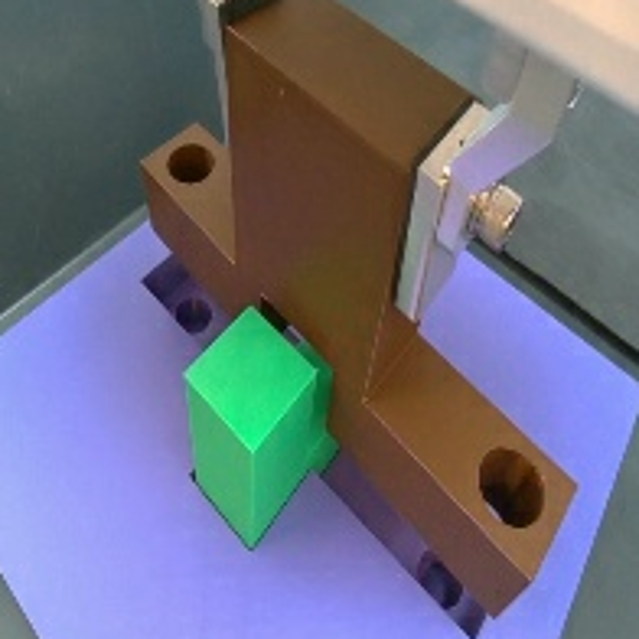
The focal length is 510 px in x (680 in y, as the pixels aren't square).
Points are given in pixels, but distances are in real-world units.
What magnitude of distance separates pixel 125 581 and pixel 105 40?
0.234m

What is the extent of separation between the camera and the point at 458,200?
0.106 meters

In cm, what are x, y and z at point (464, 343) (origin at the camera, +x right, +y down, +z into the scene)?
(6.9, 0.9, 24.6)

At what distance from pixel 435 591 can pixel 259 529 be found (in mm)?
86

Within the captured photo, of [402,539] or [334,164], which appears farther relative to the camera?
[402,539]

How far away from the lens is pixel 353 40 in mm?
127

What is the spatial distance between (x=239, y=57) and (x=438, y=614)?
0.155 metres

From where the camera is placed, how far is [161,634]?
0.170m

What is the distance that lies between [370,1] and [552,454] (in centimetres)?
29.1

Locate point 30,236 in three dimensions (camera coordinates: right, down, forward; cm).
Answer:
(-16.9, -3.7, 29.1)

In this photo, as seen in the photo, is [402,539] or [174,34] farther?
[174,34]

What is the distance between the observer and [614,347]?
1.085 ft

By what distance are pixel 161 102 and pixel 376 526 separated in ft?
0.810

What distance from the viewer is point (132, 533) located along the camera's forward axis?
185 millimetres

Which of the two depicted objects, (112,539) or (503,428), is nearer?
(503,428)

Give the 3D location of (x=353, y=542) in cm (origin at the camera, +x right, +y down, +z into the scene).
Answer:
(1.3, 6.3, 19.3)

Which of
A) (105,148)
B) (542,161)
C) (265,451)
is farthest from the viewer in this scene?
(542,161)

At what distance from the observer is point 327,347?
0.159m

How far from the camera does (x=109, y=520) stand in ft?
0.610

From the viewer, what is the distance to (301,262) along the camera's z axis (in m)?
0.148

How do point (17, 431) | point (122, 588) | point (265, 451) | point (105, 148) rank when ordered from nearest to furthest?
point (265, 451)
point (122, 588)
point (17, 431)
point (105, 148)

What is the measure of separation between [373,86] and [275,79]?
0.077 feet

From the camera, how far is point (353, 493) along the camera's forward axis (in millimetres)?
225
